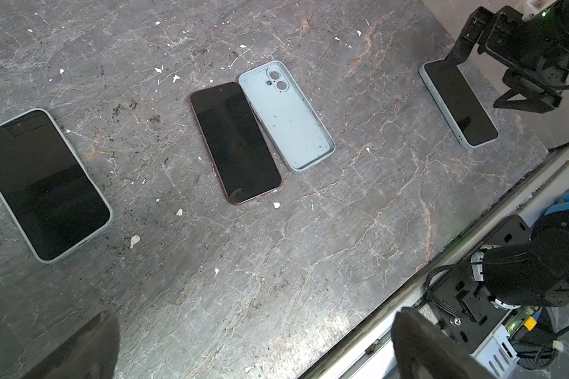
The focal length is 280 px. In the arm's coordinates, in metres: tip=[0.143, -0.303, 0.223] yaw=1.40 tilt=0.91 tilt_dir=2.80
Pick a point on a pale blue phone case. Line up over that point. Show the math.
Pale blue phone case: pixel (301, 138)
Spot straight below the gripper: (209, 315)
Offset right in the image ≈ 0.108 m
Offset up in the image ≈ 0.199 m
Image right, in the arm's axes = (cos(yaw), sin(yaw)) = (cos(1.40), sin(1.40)) = (0.170, 0.985)
Image up, in the arm's axes = (-sin(yaw), cos(yaw)) = (-0.985, 0.170)
Move = offset right × image right + offset up × image up = 0.108 × (0.170, 0.985) + 0.199 × (-0.985, 0.170) = (-0.178, 0.140) m
Target = tip + move = (0.143, -0.303) + (-0.178, 0.140) = (-0.035, -0.163) m
Length of the move = √((-0.178)² + 0.140²) = 0.226 m
Lined up before the move (within 0.02 m)? 0.226 ≥ 0.02, so no
